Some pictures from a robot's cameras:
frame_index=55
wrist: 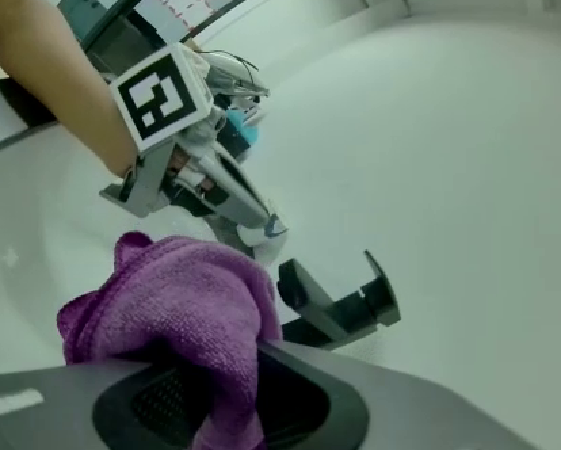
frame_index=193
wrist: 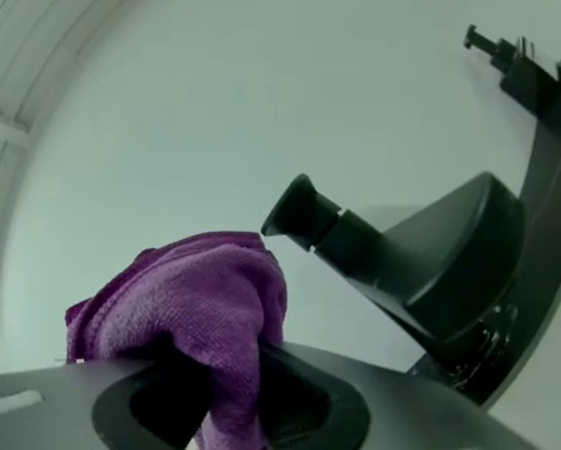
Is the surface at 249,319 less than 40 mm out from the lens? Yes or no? no
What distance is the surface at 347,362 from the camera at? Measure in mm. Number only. 73
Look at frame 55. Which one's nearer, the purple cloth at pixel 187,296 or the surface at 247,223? purple cloth at pixel 187,296
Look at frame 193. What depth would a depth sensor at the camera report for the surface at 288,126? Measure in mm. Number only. 250
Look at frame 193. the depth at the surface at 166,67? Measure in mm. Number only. 359
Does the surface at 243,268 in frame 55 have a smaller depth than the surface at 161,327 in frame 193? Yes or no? no
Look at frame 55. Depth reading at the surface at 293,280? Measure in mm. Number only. 135
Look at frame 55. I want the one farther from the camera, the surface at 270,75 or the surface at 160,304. surface at 270,75
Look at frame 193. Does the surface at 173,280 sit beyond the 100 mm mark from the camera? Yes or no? no
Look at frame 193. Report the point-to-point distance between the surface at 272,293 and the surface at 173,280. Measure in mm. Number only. 50
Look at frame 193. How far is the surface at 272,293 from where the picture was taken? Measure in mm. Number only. 103
